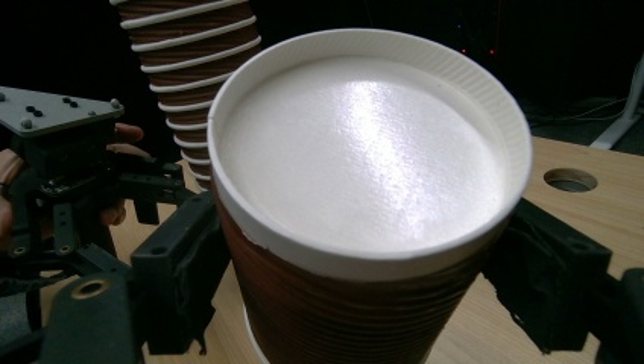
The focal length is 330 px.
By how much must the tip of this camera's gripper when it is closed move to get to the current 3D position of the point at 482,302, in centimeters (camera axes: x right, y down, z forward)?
(12.2, 9.2, 15.6)

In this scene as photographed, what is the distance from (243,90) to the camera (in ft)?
0.270

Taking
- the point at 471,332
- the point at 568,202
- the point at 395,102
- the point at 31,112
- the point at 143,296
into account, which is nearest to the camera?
the point at 143,296

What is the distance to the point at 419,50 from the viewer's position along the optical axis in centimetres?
8.9

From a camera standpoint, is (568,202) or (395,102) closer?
(395,102)

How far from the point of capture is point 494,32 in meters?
1.820

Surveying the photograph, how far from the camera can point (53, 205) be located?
0.233 metres

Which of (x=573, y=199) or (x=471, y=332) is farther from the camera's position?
(x=573, y=199)

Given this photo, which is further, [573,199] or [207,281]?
[573,199]

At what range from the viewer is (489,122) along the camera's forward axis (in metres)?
0.080

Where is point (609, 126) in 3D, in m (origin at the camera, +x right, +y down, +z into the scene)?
(1.325, -0.253, 1.506)

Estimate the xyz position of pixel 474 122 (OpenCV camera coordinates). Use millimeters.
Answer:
(38, -15, 81)

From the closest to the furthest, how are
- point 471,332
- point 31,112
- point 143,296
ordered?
point 143,296
point 31,112
point 471,332

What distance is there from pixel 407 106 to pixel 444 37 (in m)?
1.834

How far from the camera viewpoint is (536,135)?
161.2 centimetres

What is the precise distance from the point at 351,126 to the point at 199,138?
0.189 metres

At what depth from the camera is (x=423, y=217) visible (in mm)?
66

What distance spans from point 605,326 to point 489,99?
0.173 ft

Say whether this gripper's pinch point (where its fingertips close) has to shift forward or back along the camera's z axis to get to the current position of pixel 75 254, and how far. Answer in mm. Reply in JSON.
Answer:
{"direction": "forward", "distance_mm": 88}

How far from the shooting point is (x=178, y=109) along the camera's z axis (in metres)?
0.231

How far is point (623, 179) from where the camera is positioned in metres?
0.354

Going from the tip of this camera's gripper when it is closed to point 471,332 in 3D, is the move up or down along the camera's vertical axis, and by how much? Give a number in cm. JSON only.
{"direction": "down", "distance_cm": 10.9}

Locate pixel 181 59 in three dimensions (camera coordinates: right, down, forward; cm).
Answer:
(-9.3, -8.1, 21.8)

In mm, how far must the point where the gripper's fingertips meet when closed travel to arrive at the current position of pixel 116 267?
159

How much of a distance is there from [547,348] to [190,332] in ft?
0.252

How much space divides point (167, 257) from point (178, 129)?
201 mm
